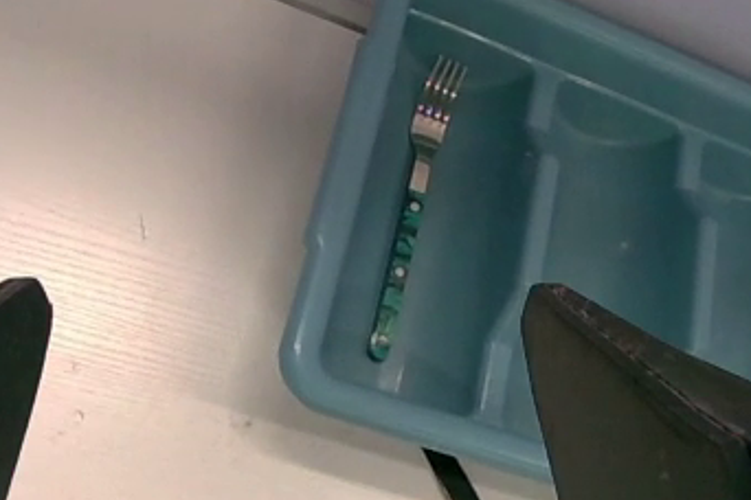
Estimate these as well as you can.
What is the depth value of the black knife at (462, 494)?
It's about 52.7 cm away.
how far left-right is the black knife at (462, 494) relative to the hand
9.3 cm right, approximately.
